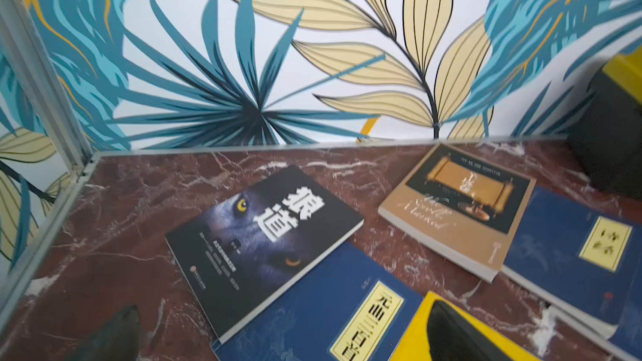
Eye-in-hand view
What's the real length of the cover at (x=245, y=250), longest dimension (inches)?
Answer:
8.1 inches
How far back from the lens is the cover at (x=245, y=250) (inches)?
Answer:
13.4 inches
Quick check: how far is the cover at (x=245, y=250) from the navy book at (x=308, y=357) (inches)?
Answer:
4.8 inches
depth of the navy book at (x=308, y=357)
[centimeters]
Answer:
26.8 centimeters
